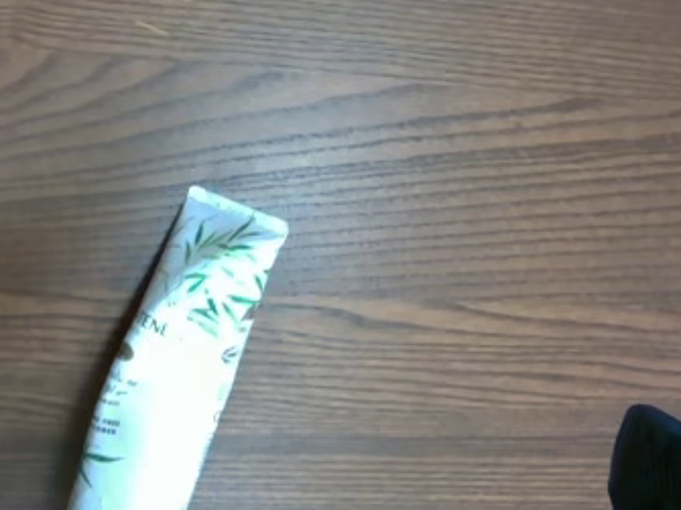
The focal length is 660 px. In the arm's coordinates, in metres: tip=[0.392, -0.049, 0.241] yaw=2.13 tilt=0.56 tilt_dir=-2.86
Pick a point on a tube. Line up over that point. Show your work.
Tube: at (171, 378)
Where the gripper would land: (175, 320)
Gap right in the picture: about -0.001 m
Gap up in the picture: about -0.026 m
Picture right, in the arm's axes = (cos(yaw), sin(yaw)) = (cos(2.13), sin(2.13)) = (-0.531, 0.848)
Picture up, in the arm's axes = (-sin(yaw), cos(yaw)) = (-0.848, -0.531)
Move = gap right * picture right + gap up * picture up = -0.001 * (-0.531, 0.848) + (-0.026) * (-0.848, -0.531) = (0.023, 0.013) m
Goal = tip + move = (0.392, -0.049) + (0.023, 0.013) = (0.415, -0.036) m
Distance to move = sqrt(0.023^2 + 0.013^2) = 0.026 m
Lined up before moving (within 0.02 m)? 0.026 >= 0.02, so no
